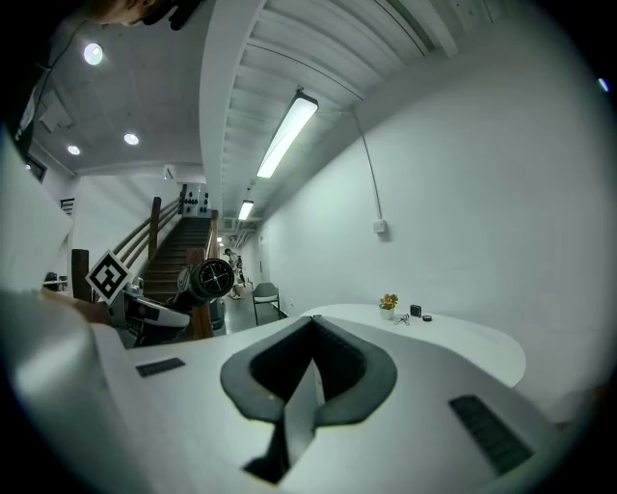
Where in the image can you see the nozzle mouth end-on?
(210, 281)

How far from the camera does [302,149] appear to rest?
1722 mm

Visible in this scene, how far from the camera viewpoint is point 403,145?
2.570ft

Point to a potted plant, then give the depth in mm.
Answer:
(388, 305), 724 mm

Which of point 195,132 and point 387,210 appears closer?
point 387,210

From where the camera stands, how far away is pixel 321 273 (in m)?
1.64

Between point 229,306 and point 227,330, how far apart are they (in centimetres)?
150.1

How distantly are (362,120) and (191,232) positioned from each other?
15.396 ft

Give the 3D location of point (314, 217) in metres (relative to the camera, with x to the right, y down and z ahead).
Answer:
(0.048, -0.342, 1.731)

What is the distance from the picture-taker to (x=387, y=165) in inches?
36.04

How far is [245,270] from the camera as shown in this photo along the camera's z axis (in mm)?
4741

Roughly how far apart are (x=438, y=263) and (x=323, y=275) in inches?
44.37

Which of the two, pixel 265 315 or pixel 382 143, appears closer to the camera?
pixel 382 143

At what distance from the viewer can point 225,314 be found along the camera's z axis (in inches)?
115.25

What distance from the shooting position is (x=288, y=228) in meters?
2.38

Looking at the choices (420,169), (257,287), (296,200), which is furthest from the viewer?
(257,287)

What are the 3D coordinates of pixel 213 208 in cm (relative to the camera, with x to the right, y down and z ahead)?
(-213.3, -81.4, 280.7)

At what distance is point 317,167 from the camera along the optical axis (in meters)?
1.66

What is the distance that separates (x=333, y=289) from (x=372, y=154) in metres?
1.30
